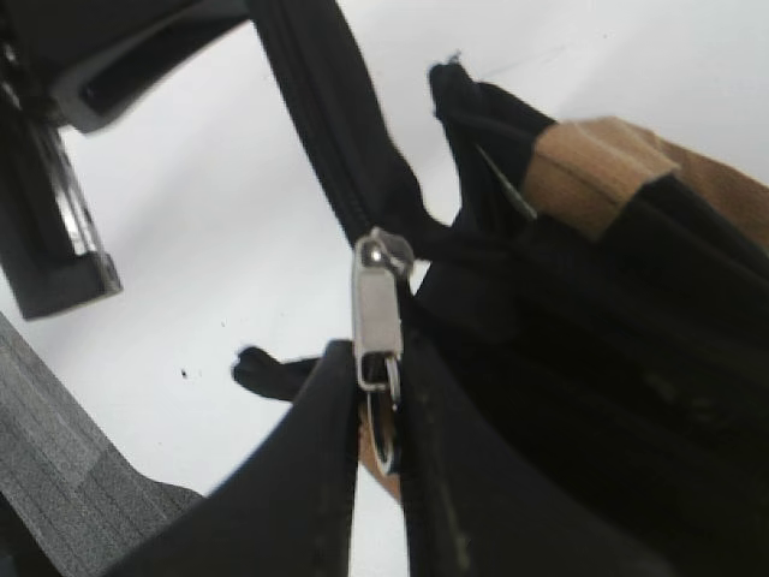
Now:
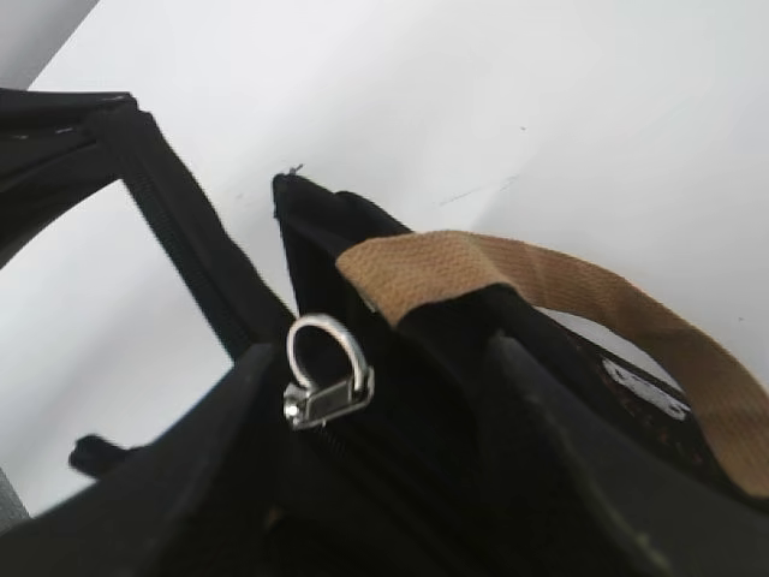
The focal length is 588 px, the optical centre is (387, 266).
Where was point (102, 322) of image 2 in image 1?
[129, 199]
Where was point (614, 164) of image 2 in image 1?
[666, 17]
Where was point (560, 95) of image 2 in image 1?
out of view
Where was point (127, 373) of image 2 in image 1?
[162, 248]
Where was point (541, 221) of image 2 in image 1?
[589, 80]
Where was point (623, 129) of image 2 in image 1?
out of view
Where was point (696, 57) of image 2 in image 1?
out of view
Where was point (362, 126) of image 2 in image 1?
out of view
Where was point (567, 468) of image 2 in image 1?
on the gripper
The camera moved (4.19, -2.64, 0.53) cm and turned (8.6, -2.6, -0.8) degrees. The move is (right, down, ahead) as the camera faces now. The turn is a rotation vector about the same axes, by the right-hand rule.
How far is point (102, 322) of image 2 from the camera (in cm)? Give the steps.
Match in image 1: (129, 199)
Lens distortion: small
With the camera's turn undone = (129, 199) rotated by (-8.6, 2.6, 0.8) degrees = (162, 285)
Shift in x = 162 - 102 = 60 px
Pixels from centre = 162 - 387 = -225 px
Depth = (focal length * move right - pixels from centre * move ahead) / shift = (588 * 4.19 - (-225) * 0.53) / 60 = (2463.72 - (-119.25)) / 60 = 2582.97 / 60 = 43.0 cm
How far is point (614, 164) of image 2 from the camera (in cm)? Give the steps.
Match in image 1: (666, 17)
Lens distortion: small
With the camera's turn undone = (666, 17) rotated by (-8.6, 2.6, 0.8) degrees = (687, 115)
Shift in x = 687 - 614 = 73 px
Pixels from centre = 687 - 387 = 300 px
Depth = (focal length * move right - pixels from centre * move ahead) / shift = (588 * 4.19 - 300 * 0.53) / 73 = (2463.72 - 159) / 73 = 2304.72 / 73 = 31.6 cm
